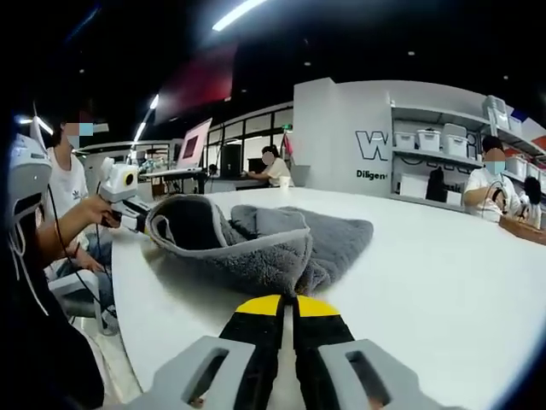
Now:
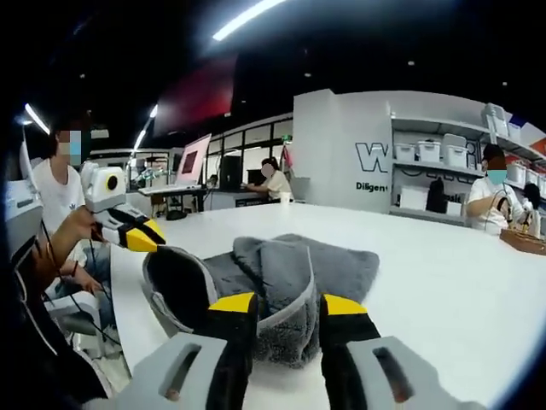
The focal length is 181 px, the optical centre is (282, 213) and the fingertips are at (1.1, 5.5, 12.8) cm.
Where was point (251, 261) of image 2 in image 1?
[247, 223]
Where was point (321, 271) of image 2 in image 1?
[314, 232]
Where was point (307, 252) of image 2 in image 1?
[302, 217]
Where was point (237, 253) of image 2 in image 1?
[234, 218]
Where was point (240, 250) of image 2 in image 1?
[237, 216]
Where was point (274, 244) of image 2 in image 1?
[270, 210]
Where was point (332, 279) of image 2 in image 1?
[323, 240]
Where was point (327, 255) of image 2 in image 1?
[321, 222]
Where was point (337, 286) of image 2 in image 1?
[328, 245]
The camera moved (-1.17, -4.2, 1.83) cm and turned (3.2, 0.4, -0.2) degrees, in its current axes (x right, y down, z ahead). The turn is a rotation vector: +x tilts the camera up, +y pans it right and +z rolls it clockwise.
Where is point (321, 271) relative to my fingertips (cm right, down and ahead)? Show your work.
In image 1: (314, 232)
Lens distortion: too large to triangulate
Estimated depth ≈ 26.9 cm
Right of the camera ≈ 6.1 cm
Down from the camera ≈ 9.0 cm
Offset = (right, down, depth) - fingertips = (6.1, 9.0, 26.9) - (1.1, 5.5, 12.8) = (5.0, 3.5, 14.1) cm
Is that point where the fingertips would close? no
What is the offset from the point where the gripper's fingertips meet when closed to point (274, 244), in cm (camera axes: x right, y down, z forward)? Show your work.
In image 1: (270, 210)
Lens distortion: small
With the camera's turn undone = (270, 210) rotated by (-3.2, -0.4, 0.2) degrees = (269, 220)
Disparity in y = 220 - 244 = -24 px
Pixels from centre = 220 - 213 = 7 px
Depth = (focal length × move down - pixels from centre × move ahead) / disparity = (181 × (-4.2) - 7 × 1.83) / (-24) = (-760.2 - 12.81) / (-24) = -773.01 / (-24) = 32.2 cm
Right of the camera = (x - centre x) × depth / focal length = (274 - 282) × 32.2 / 181 = -1.4 cm
Down from the camera = (y - centre y) × depth / focal length = (244 - 213) × 32.2 / 181 = 5.5 cm
Offset = (right, down, depth) - fingertips = (-1.4, 5.5, 32.2) - (1.1, 5.5, 12.8) = (-2.5, 0.0, 19.4) cm
Is that point where the fingertips would close? no
